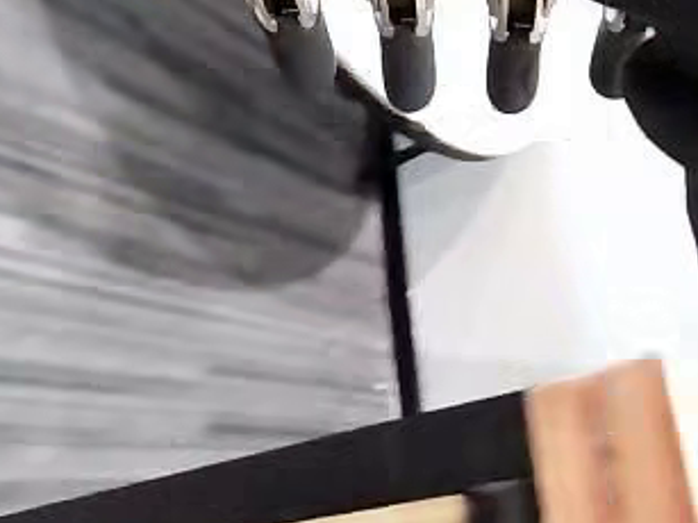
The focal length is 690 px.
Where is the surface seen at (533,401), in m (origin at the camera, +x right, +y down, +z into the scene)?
(0.081, 0.062, 0.292)

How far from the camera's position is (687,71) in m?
0.062

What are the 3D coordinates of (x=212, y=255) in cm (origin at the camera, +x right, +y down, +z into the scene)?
(-18.2, -0.7, 100.5)

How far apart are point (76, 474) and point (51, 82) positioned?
463mm

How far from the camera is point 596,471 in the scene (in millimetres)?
260

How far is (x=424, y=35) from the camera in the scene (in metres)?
0.174

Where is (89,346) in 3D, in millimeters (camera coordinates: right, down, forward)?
(-294, 100, 875)

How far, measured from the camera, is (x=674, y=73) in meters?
0.064

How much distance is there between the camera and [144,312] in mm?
924

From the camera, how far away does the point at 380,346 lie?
46.19 inches

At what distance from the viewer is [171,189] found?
99.1 cm

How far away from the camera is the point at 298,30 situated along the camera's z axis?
0.516ft

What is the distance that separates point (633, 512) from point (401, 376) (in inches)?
38.35

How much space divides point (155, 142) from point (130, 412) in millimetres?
357

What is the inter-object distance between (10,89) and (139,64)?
0.172m

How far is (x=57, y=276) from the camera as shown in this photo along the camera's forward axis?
2.862 ft
